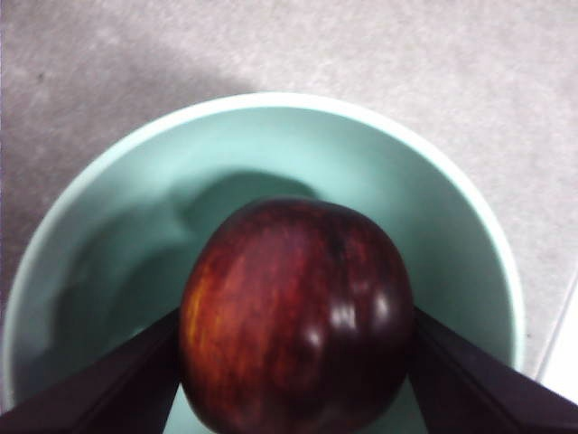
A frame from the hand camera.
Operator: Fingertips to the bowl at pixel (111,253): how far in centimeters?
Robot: 6 centimetres.
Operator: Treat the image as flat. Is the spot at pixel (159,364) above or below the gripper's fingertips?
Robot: Below.
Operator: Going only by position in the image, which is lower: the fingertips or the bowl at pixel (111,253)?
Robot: The fingertips.
